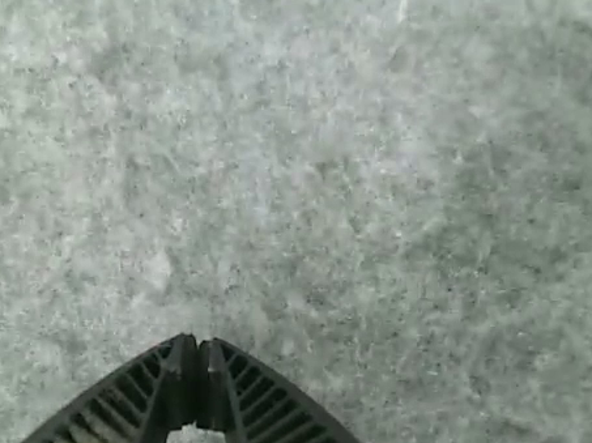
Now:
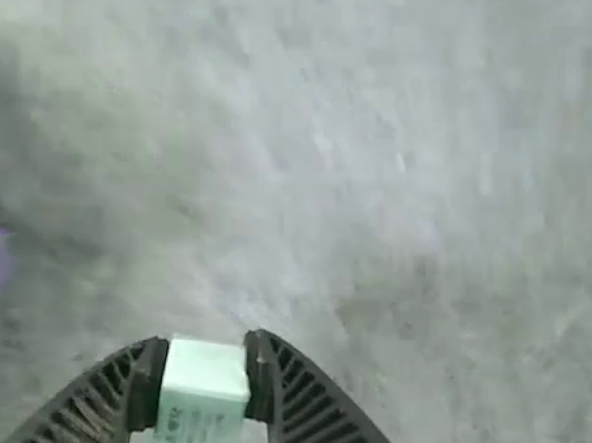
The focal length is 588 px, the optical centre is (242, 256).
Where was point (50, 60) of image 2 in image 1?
out of view
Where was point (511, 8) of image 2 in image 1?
out of view
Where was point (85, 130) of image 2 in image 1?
out of view
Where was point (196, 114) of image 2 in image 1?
out of view
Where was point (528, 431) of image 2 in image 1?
[383, 150]
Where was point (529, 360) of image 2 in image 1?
[362, 55]
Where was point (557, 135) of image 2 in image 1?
out of view
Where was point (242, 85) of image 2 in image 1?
out of view
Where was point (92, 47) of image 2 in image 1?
out of view
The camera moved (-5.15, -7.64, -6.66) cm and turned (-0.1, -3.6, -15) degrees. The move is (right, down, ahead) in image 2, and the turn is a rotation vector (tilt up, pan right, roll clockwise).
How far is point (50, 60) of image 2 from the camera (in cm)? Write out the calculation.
In image 1: out of view, so can't triangulate
Depth ≈ 24.1 cm
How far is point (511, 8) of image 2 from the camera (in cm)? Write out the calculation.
In image 1: out of view, so can't triangulate
Depth ≈ 22.8 cm
